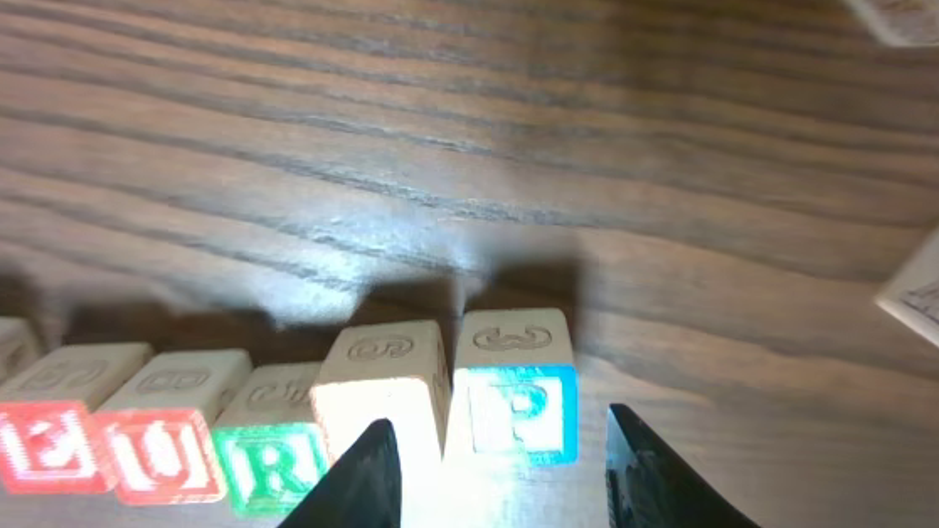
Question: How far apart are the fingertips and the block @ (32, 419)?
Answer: 0.129 meters

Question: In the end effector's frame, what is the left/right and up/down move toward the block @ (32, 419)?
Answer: left by 0.120 meters, then down by 0.027 meters

